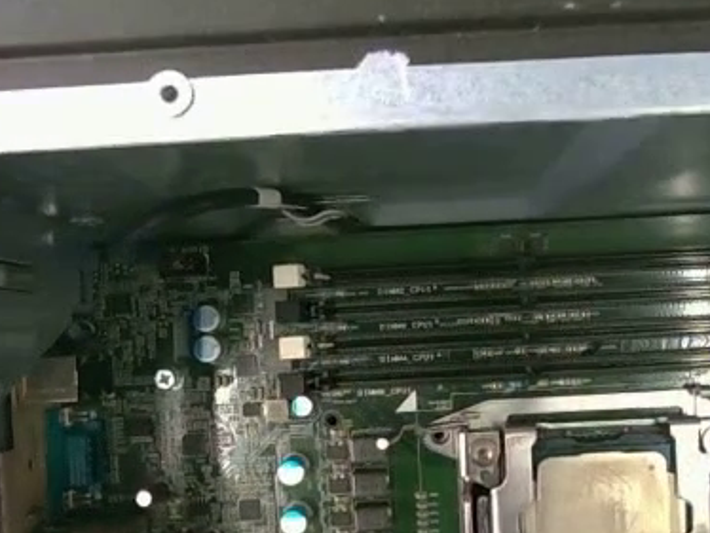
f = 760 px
### How far does pixel (x=135, y=518) lie from the point of view of this shot? Roughly is fine.
22 cm

### In the actual world, the cpu @ (x=606, y=520) is how far from pixel (x=636, y=243)? Roughly is fine.
8 cm

### So how far away from us is pixel (x=540, y=215) in this picture? Roughly is fine.
22 cm

### How far does the camera sit from the cpu @ (x=606, y=520)? Roughly is fine.
21 cm

### Determine whether pixel (x=614, y=332) is located at a distance greater than 10 cm from the camera.
Yes

### What distance separates pixel (x=181, y=499) from the camera? Roughly is fine.
23 cm

### Quick sanity check: pixel (x=636, y=243) more than 10 cm out from the camera?
Yes

### What's the camera depth reading for pixel (x=488, y=298)? Roughly is fine.
22 cm

